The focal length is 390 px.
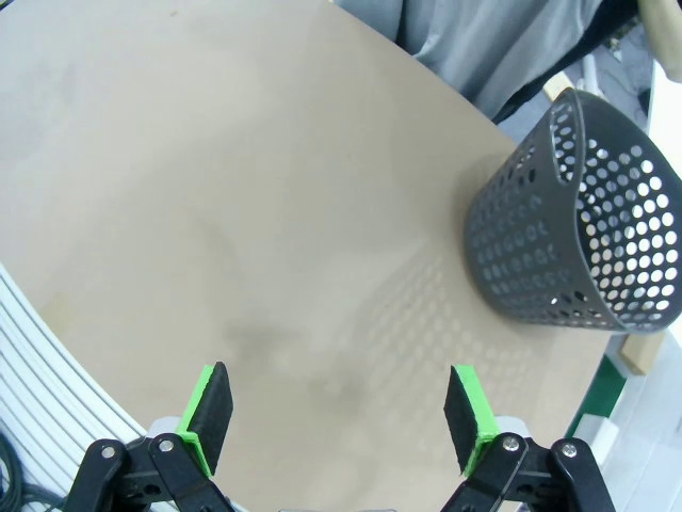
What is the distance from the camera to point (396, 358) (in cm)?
42.0

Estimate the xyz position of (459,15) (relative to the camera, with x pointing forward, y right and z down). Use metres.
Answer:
(0.435, 0.163, -0.344)

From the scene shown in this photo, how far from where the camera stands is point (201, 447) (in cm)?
9.1

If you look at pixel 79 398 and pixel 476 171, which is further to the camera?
pixel 476 171

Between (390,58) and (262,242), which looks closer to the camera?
(262,242)

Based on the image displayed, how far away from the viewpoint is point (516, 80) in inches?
18.96

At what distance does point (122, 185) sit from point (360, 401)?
0.365 meters

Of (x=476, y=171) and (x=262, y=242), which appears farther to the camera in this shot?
(x=476, y=171)

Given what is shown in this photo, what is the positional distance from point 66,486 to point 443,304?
19.73 inches

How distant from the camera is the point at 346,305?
0.419 m

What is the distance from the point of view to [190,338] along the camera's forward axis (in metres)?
0.378

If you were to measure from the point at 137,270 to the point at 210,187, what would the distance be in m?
0.123

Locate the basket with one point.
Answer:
[581,213]

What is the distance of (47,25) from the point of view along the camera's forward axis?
15.87 inches

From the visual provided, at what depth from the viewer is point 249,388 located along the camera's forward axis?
381 millimetres

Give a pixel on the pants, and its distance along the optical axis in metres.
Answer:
(501, 36), 0.431 metres

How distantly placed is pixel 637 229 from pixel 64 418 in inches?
27.13

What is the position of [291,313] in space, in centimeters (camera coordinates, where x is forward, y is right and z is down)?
(40.5, -5.3, 4.9)

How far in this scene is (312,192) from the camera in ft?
1.429
